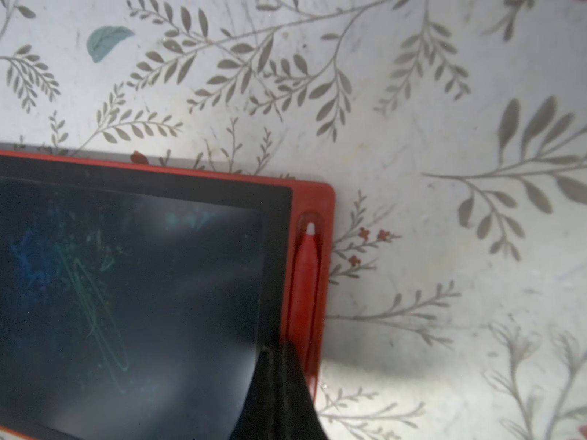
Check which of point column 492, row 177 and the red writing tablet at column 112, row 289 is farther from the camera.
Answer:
My answer is the red writing tablet at column 112, row 289.
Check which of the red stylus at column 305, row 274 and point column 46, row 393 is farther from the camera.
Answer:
My answer is point column 46, row 393.
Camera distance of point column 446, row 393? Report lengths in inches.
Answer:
Point column 446, row 393 sits about 3.7 in away.
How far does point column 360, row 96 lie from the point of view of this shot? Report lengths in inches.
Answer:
It's roughly 3.4 in from the lens.
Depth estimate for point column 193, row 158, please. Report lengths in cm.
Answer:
Point column 193, row 158 sits about 9.7 cm away.
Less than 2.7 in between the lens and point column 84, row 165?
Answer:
No
